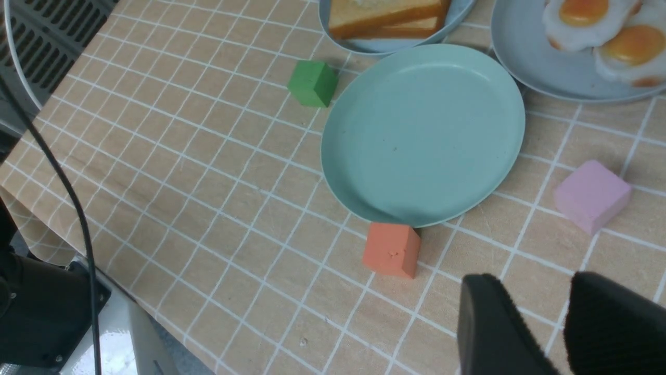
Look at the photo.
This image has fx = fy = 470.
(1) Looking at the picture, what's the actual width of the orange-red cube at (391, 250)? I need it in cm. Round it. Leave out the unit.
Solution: 4
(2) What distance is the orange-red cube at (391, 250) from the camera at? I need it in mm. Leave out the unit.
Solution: 375
